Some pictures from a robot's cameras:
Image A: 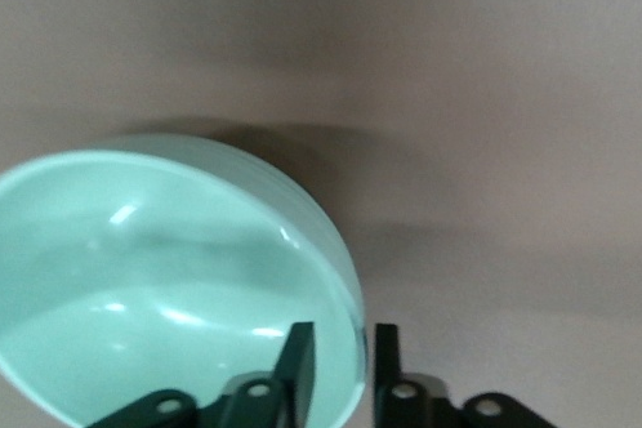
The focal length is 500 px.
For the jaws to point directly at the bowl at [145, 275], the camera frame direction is up.
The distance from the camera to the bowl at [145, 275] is 20.5 cm.
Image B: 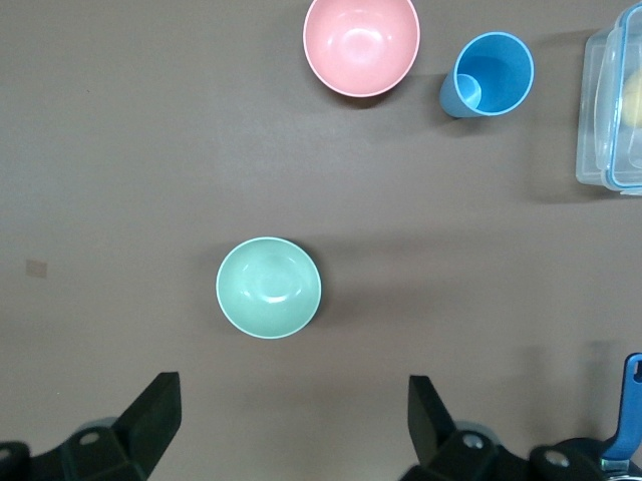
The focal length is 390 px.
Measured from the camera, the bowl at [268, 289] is 54.6 cm away.
